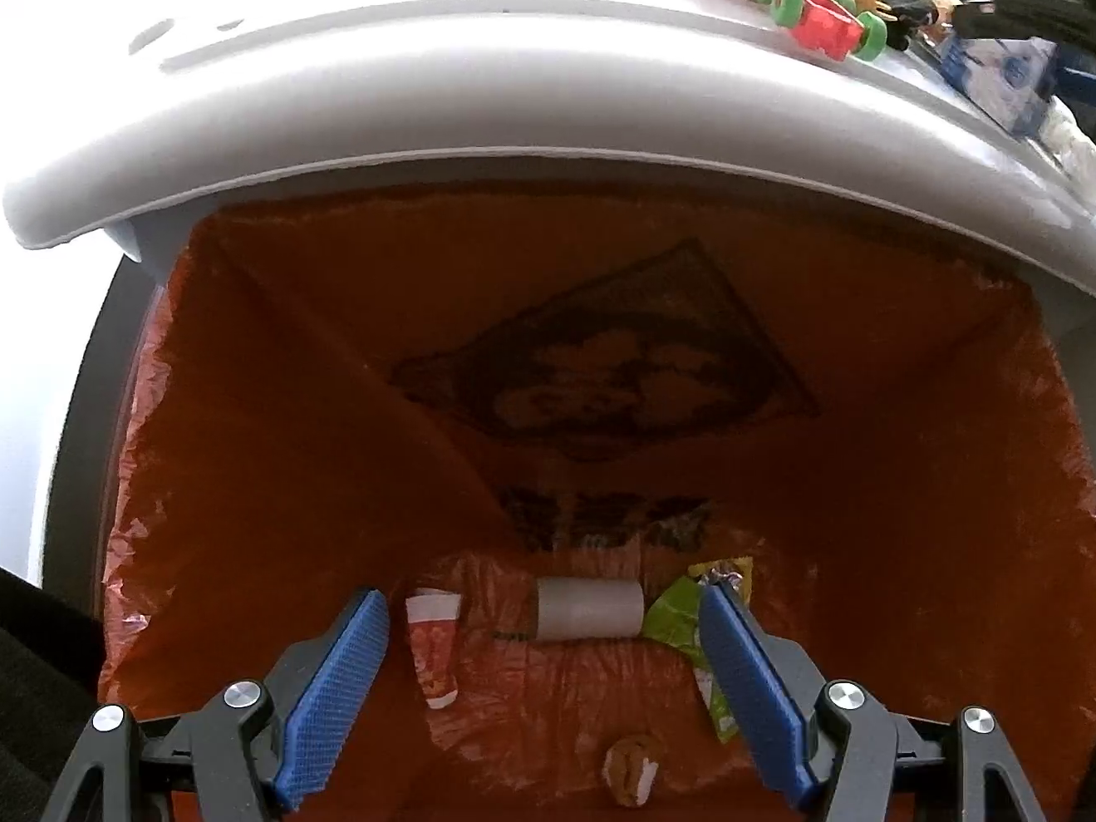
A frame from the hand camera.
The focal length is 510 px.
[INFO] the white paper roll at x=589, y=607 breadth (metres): 0.043
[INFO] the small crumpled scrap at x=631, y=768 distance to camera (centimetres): 31.3
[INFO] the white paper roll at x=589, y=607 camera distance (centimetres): 34.5
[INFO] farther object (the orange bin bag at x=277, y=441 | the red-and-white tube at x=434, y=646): red-and-white tube
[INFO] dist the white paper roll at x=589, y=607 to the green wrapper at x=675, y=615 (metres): 0.064
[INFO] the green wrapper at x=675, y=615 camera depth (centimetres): 35.0
